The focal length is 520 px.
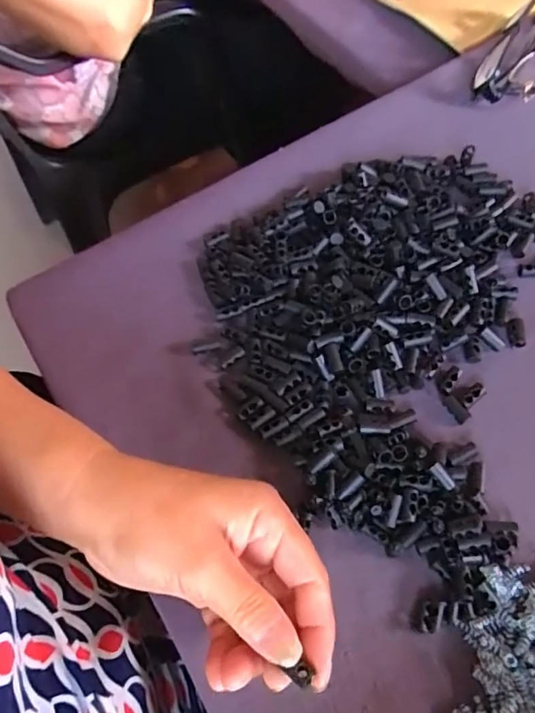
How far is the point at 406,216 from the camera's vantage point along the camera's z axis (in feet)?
1.193

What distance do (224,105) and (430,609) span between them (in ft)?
2.385

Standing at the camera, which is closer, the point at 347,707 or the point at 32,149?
the point at 347,707

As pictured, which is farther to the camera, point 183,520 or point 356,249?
point 356,249

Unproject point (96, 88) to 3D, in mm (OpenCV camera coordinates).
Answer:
(-217, -340, 702)

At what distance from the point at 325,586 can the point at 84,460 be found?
0.402 feet

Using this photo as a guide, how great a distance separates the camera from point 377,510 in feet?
0.915

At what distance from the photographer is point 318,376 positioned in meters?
0.328

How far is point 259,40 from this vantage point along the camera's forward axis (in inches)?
26.85

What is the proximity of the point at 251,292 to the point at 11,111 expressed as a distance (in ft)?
1.776

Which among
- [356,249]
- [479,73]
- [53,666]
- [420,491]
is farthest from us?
[479,73]

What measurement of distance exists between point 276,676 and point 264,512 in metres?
0.071

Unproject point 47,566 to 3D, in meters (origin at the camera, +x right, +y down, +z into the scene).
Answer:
(-0.120, 0.115, 0.283)

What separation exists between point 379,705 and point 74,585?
0.174 metres

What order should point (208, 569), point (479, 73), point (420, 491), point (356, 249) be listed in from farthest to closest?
point (479, 73) → point (356, 249) → point (420, 491) → point (208, 569)

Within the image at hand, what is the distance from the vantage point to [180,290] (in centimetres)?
37.4

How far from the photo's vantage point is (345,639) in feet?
0.863

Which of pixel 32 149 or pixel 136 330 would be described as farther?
pixel 32 149

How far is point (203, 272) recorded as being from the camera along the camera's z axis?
1.229 ft

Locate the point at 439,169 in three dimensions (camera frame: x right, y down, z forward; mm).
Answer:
(131, -141, 398)

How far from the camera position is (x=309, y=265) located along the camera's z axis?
357mm

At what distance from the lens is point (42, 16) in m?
0.525

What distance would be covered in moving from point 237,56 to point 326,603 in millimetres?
692
